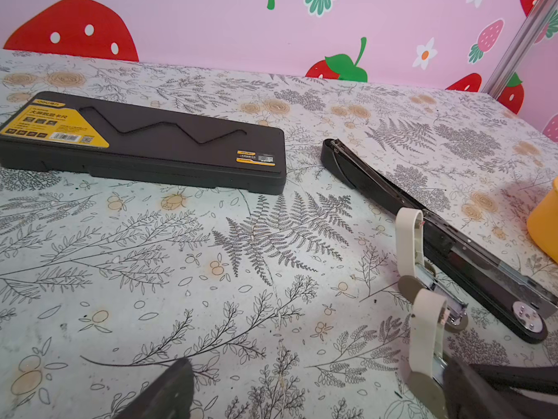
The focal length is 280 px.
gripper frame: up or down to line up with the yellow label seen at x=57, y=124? up
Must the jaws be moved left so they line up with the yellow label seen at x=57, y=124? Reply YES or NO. YES
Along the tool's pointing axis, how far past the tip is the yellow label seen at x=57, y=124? 204 millimetres
